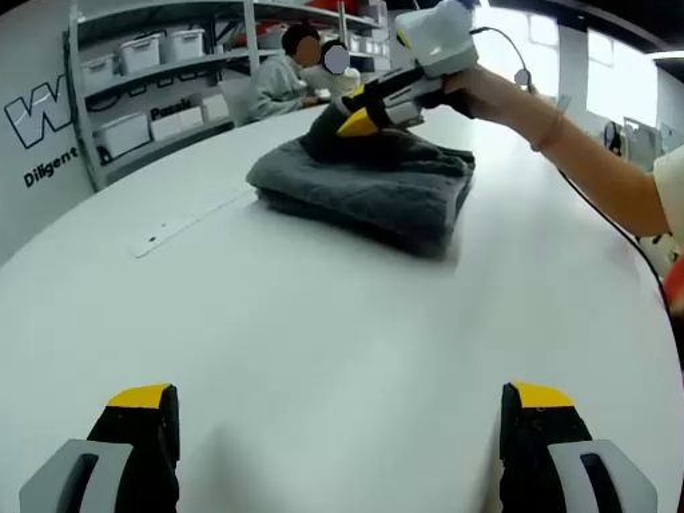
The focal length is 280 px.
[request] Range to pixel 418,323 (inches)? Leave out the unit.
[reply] 7.2
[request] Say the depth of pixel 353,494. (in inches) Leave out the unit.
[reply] 3.9
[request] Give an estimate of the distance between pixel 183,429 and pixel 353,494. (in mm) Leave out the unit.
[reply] 103
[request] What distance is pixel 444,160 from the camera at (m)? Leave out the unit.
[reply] 0.359
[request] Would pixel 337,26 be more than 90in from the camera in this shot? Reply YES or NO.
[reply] YES
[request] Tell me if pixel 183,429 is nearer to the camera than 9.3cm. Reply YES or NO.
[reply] NO
